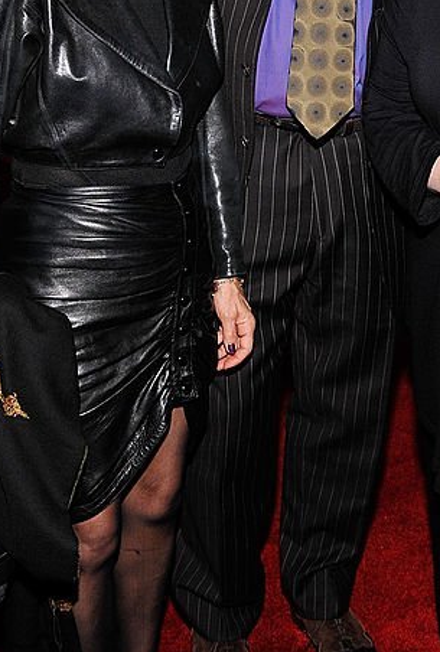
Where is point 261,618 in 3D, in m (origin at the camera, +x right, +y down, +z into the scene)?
(0.11, 0.73, 3.06)

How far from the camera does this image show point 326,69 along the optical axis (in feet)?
7.40

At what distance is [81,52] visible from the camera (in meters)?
1.92

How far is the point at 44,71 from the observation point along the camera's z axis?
1.92 meters

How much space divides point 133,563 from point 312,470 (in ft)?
1.81

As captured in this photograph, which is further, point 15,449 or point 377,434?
point 377,434

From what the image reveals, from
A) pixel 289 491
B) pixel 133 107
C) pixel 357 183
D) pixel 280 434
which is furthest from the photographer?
pixel 280 434

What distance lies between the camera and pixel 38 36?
1903 millimetres

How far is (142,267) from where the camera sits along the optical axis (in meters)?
2.09

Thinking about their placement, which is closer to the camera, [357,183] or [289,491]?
[357,183]

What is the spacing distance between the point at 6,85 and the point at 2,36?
0.26 feet

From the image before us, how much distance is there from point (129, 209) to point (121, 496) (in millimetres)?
536

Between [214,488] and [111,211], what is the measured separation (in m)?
0.85

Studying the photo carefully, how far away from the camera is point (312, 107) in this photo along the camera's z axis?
2.27 meters

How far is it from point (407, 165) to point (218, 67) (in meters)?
0.40

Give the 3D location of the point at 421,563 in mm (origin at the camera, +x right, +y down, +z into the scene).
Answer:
(544, 632, 3215)

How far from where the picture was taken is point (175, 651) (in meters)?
2.97

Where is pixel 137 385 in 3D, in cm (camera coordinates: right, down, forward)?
(-15, 10, 216)

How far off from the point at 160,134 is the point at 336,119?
0.42 meters

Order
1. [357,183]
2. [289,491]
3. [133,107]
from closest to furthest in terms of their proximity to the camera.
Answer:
[133,107] → [357,183] → [289,491]

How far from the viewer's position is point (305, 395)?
105 inches

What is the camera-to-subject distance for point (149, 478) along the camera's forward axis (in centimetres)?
228

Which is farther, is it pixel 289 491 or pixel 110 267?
pixel 289 491
